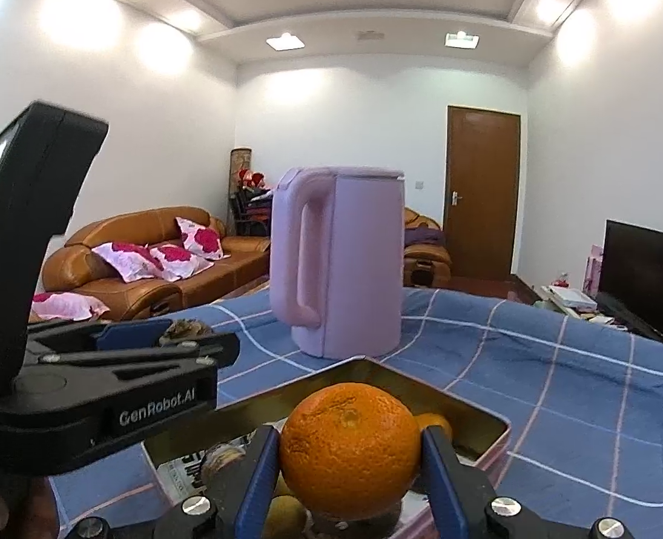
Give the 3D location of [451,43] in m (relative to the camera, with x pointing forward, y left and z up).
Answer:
(3.447, -1.269, 2.584)

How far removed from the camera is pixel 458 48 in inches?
139.37

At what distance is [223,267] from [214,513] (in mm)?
2769

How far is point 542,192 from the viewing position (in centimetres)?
326.0

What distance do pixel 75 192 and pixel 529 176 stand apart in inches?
173.84

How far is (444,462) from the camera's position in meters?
0.085

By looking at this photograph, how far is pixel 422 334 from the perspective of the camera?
456 millimetres

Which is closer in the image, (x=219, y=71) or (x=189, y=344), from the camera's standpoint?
(x=189, y=344)

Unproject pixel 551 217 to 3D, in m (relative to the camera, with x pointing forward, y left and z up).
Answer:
(3.002, -2.005, 0.560)

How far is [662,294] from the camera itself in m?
1.122

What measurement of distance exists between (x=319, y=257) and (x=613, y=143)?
2455mm

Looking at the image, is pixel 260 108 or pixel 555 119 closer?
pixel 555 119

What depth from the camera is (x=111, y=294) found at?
5.752ft

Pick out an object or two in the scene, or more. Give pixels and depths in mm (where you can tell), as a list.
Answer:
- yellowish fruit [286, 518]: 163 mm
- tin [488, 442]

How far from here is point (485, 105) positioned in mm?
3815

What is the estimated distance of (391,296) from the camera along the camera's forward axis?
420 millimetres

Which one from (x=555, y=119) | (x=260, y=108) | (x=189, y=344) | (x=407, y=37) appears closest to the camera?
(x=189, y=344)

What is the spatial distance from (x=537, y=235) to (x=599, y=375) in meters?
3.592
